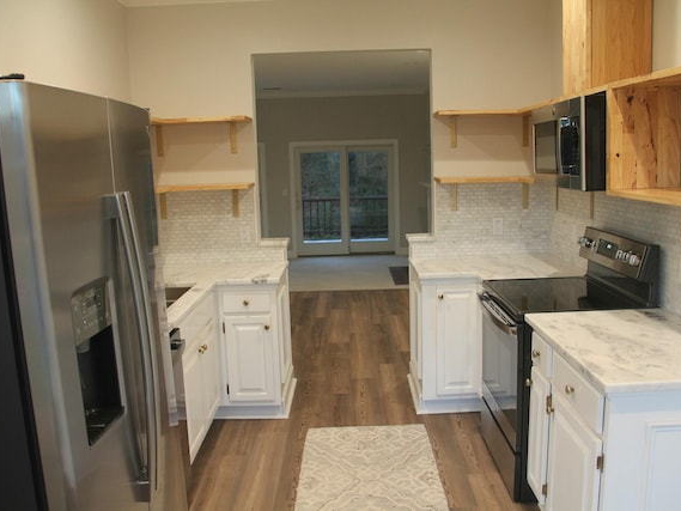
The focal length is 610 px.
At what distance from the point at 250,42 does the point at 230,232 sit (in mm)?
1223

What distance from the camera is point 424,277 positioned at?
3392 mm

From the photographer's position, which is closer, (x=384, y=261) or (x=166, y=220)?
(x=166, y=220)

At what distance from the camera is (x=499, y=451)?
114 inches

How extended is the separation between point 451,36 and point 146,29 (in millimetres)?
1928

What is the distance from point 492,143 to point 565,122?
132cm

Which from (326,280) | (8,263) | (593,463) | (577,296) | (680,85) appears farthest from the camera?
(326,280)

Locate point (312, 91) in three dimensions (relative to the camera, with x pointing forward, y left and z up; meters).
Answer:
(9.23, 0.42, 2.49)

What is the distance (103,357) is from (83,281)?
26 centimetres

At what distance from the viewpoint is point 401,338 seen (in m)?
5.34

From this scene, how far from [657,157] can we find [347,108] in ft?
24.5

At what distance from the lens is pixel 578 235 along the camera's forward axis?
345 centimetres

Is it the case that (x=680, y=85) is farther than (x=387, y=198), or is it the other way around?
(x=387, y=198)

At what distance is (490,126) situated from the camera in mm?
3888

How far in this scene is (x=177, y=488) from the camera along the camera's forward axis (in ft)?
6.37

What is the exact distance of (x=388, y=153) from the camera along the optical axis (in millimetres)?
9763

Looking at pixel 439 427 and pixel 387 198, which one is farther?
pixel 387 198

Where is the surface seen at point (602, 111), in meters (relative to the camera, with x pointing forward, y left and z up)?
(2.42, -1.05, 0.58)

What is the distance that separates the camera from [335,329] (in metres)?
5.69

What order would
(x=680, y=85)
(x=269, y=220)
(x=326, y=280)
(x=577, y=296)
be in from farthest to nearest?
(x=269, y=220) > (x=326, y=280) > (x=577, y=296) > (x=680, y=85)

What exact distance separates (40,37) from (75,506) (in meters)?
2.13

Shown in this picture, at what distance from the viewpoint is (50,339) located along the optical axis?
1.23m

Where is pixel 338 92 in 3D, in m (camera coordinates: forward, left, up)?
(9.42, 0.04, 2.53)
